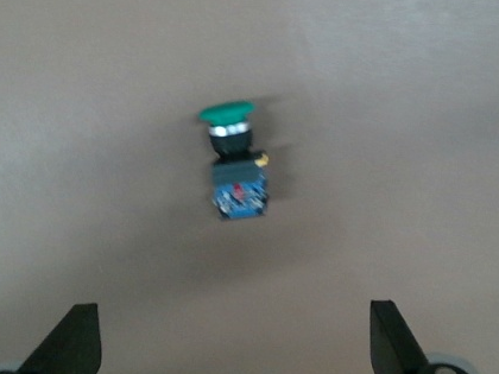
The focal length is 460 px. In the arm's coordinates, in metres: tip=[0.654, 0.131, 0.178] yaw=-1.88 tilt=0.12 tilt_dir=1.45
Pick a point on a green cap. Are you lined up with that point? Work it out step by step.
Green cap: at (232, 112)
Going straight down, the gripper lands at: (276, 190)
Gap right in the image: about -0.026 m
Gap up in the image: about 0.060 m
Image right, in the arm's axes = (cos(yaw), sin(yaw)) = (cos(-1.88), sin(-1.88)) = (-0.304, -0.953)
Image up, in the arm's axes = (-sin(yaw), cos(yaw)) = (0.953, -0.304)
Move = gap right * image right + gap up * image up = -0.026 * (-0.304, -0.953) + 0.060 * (0.953, -0.304) = (0.065, 0.007) m
Target = tip + move = (0.654, 0.131) + (0.065, 0.007) = (0.719, 0.138) m
Length of the move = sqrt(0.065^2 + 0.007^2) = 0.065 m
Lined up (within 0.02 m)? 0.065 >= 0.02, so no
